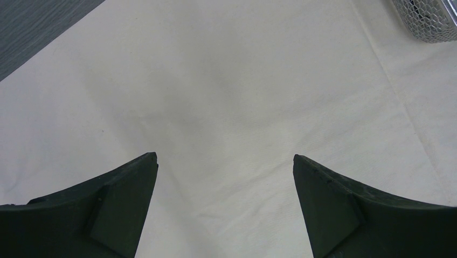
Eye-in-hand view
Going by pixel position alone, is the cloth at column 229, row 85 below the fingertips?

No.

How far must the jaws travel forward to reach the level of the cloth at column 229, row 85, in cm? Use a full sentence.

Ignoring sideways offset, the cloth at column 229, row 85 is ahead of the fingertips along the approach axis by 14.9 cm.

